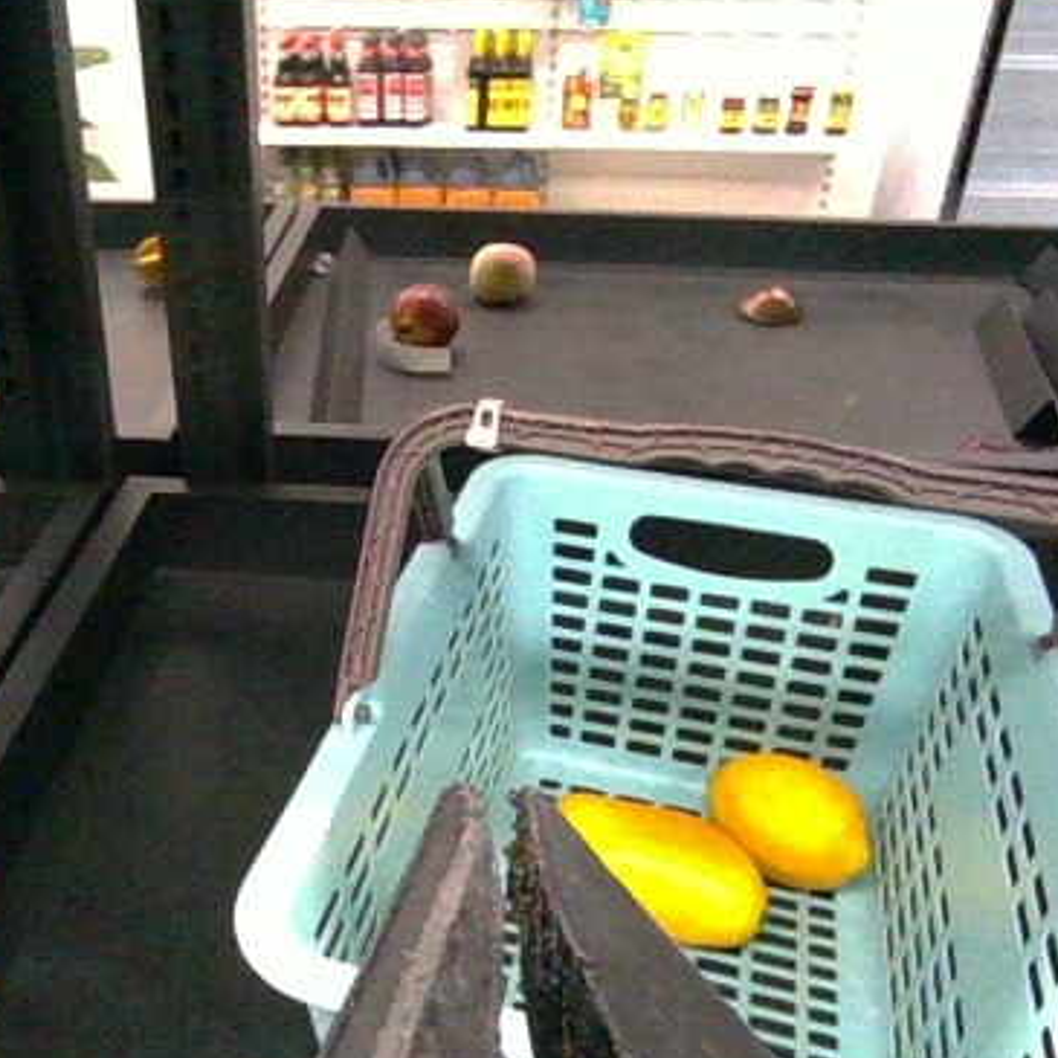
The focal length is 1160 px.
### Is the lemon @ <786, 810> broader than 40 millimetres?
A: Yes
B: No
A

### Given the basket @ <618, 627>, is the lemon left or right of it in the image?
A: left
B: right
B

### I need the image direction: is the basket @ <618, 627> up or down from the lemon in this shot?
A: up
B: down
A

